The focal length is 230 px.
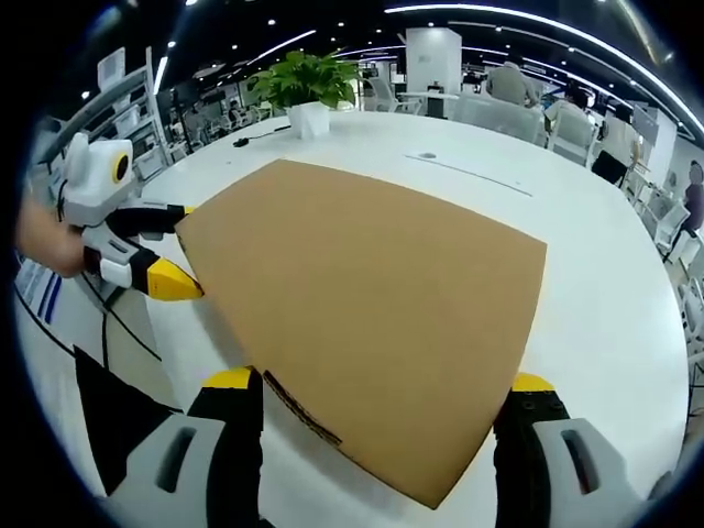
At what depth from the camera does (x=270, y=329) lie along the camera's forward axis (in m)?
0.096

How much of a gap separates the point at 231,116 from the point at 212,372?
22.213 ft

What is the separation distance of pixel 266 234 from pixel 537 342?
24.5 centimetres

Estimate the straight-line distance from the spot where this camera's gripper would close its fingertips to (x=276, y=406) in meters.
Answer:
0.101

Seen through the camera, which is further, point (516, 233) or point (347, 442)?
point (516, 233)

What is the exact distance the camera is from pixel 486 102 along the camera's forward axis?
0.846 m

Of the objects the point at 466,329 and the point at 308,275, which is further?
the point at 308,275

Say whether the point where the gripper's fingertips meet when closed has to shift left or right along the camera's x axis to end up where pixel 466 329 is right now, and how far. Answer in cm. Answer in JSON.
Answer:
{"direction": "right", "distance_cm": 2.9}

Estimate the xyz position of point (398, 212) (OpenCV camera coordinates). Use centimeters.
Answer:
(1.9, -3.7, 14.6)

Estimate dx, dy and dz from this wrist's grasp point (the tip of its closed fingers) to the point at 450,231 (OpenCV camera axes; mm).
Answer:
(36, -78, 1)

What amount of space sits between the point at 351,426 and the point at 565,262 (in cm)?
32.5

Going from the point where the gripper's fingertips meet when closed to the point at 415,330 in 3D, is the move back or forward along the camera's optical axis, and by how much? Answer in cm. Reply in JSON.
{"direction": "back", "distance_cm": 3.7}

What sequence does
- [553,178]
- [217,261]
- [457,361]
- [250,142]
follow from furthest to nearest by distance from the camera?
1. [250,142]
2. [553,178]
3. [217,261]
4. [457,361]

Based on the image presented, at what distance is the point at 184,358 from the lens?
0.172 meters

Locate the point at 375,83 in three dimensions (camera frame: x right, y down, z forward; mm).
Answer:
(72, -2129, 2013)

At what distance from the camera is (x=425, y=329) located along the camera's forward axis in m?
0.091

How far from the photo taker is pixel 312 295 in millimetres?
108

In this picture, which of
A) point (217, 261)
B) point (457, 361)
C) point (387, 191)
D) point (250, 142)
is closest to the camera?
point (457, 361)

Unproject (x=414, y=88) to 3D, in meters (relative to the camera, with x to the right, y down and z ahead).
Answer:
(1.025, -4.144, 4.040)

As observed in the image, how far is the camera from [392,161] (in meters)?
0.462

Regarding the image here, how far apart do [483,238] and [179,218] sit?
288 mm

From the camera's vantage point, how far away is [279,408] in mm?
147

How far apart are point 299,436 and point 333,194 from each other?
18.6 cm

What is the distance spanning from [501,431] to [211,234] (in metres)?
0.225

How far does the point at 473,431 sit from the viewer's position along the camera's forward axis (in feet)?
0.196

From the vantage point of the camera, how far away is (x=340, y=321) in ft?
0.317

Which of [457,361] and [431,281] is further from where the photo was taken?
[431,281]
